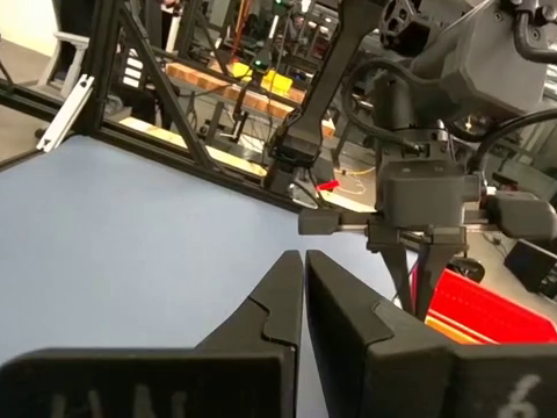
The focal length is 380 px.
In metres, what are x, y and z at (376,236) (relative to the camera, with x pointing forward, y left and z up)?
(0.299, -0.077, -0.021)

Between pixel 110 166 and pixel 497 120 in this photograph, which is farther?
pixel 110 166

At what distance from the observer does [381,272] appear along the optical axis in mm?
611

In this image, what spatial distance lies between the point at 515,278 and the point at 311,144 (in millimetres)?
2996

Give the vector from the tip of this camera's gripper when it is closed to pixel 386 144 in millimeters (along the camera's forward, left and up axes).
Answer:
(180, -73, 67)

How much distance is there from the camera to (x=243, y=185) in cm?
68.7

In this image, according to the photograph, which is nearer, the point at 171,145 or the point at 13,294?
the point at 13,294

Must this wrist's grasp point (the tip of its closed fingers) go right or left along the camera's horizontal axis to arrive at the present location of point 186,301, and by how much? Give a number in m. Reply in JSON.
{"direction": "left", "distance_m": 0.110}

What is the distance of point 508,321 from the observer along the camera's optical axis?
37.8 centimetres

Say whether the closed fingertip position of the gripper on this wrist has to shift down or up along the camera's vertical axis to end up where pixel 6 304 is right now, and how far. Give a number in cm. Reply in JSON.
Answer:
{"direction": "down", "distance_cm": 6.7}

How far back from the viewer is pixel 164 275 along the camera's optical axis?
17.05 inches

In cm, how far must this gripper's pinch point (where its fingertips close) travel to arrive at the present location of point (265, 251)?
44.2

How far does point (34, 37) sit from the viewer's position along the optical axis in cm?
331.0

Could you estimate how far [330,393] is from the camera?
0.264 ft

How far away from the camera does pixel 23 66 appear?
2.864 metres

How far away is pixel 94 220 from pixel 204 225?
0.147 m

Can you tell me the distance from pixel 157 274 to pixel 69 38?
6.254 ft

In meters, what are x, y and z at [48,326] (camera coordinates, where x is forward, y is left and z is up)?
(0.327, 0.201, -0.103)

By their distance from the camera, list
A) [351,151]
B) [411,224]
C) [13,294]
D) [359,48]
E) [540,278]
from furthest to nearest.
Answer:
[351,151], [540,278], [359,48], [13,294], [411,224]

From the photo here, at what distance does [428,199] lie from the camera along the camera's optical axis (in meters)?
0.266

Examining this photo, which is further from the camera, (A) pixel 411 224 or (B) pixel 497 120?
(A) pixel 411 224

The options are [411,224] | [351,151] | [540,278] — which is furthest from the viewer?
[351,151]

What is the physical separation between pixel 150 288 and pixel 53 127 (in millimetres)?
360

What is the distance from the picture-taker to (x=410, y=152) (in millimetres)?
279

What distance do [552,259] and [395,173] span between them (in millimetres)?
3182

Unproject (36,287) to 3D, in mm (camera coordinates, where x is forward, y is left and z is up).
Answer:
(356, 230, -74)

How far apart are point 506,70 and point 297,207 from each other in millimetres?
499
